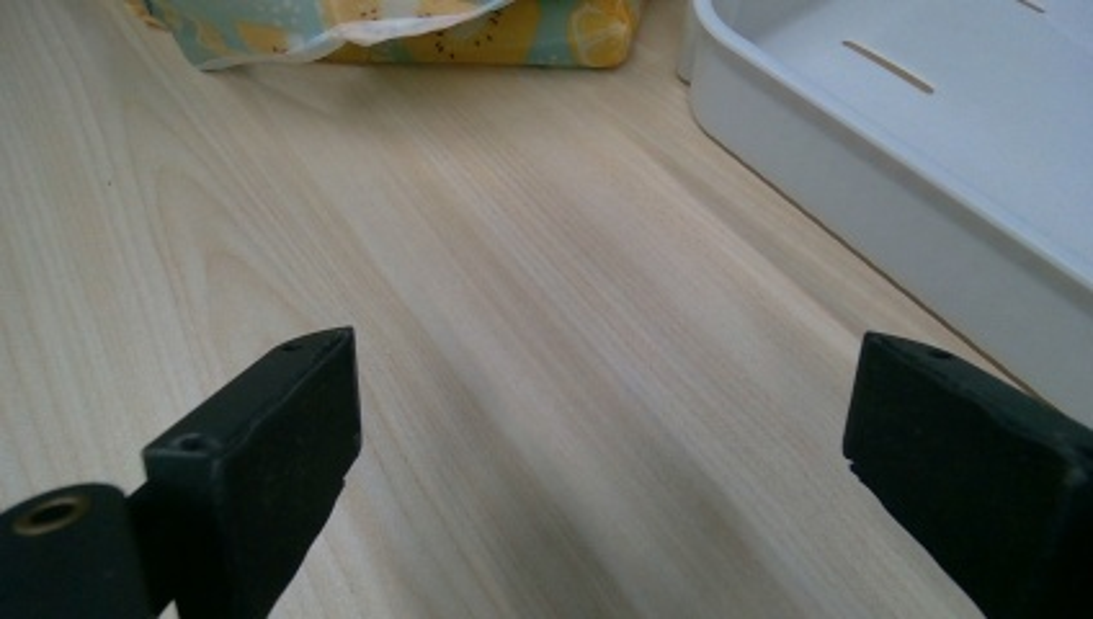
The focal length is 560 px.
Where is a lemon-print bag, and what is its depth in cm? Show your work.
Position in the image: (563, 32)
Edges: (174, 34), (632, 34)
Size in pixels = 632 - 174 = 458 px
Physical size ≈ 14.9 cm
Distance = focal length · physical size / size in pixels = 560 · 14.9 / 458 = 18.2 cm
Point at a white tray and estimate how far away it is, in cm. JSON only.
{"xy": [900, 107], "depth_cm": 17.8}
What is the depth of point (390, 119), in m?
0.188
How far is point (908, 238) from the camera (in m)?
0.136
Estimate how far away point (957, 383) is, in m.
0.065
